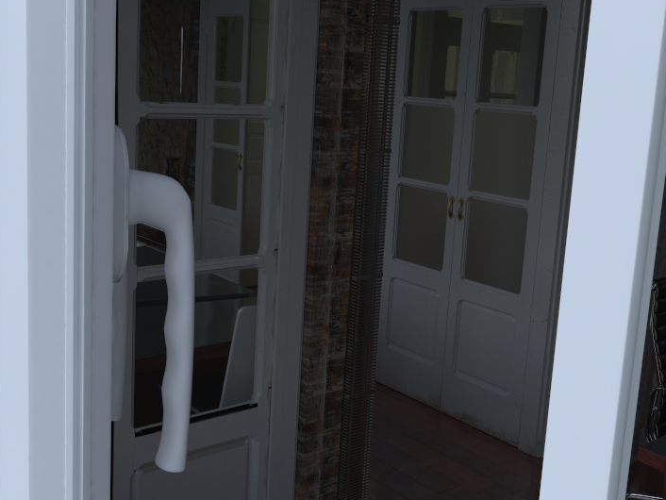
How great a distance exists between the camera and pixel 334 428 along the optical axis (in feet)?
8.93

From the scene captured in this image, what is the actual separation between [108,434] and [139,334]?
187 cm

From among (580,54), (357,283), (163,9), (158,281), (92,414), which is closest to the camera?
(92,414)

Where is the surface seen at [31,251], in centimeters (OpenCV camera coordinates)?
(-14, 0, 38)

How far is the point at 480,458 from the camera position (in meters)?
3.90

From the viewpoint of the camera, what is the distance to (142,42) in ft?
6.82

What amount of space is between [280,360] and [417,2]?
2441 millimetres

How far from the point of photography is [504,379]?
4.07 metres

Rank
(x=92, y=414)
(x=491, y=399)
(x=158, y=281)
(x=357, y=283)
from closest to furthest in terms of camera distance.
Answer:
(x=92, y=414)
(x=158, y=281)
(x=357, y=283)
(x=491, y=399)

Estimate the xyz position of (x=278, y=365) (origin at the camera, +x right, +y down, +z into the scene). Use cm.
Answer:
(-16, 35, 254)

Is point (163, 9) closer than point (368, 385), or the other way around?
point (163, 9)

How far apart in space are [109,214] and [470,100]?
381 centimetres

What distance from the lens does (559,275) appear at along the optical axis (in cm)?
377

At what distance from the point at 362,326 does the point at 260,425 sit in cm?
44

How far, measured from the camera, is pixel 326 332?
2616 mm

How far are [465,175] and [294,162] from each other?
187cm

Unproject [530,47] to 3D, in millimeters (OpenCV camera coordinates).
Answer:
(901, -922, 3772)

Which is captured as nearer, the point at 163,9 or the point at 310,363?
the point at 163,9

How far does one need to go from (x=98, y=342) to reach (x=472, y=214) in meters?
3.82

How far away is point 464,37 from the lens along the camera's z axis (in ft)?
13.3

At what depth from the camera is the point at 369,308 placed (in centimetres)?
268

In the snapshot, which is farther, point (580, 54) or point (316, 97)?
point (580, 54)

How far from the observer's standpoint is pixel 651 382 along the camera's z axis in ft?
16.5
